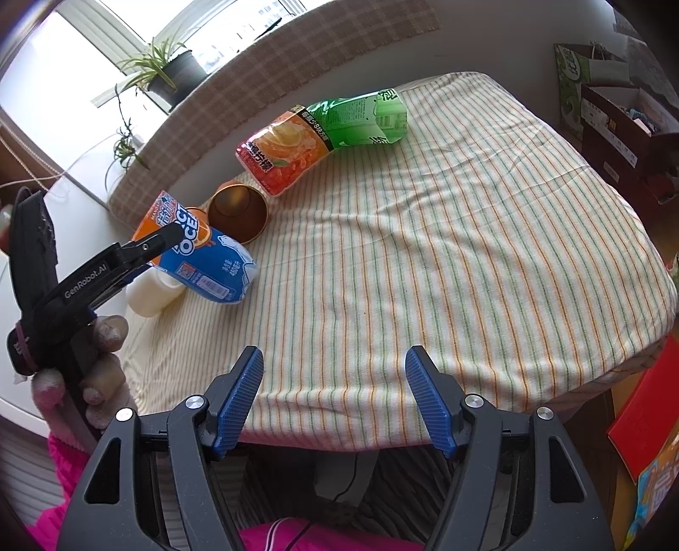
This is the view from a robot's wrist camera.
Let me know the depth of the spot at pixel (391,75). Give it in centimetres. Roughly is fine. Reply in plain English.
The spot at pixel (391,75) sits 37 centimetres from the camera.
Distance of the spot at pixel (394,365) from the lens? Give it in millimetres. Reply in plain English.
Looking through the camera, the spot at pixel (394,365) is about 148 millimetres away.
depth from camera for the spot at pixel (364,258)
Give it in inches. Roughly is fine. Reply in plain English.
The spot at pixel (364,258) appears at a camera distance of 8 inches.
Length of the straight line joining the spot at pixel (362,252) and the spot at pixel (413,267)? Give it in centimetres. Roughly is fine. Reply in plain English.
A straight line from the spot at pixel (362,252) to the spot at pixel (413,267) would be 5 centimetres long.
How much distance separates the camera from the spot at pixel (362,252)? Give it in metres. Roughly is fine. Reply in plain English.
From where the picture was taken, the spot at pixel (362,252) is about 0.21 metres away.
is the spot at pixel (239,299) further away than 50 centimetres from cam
No
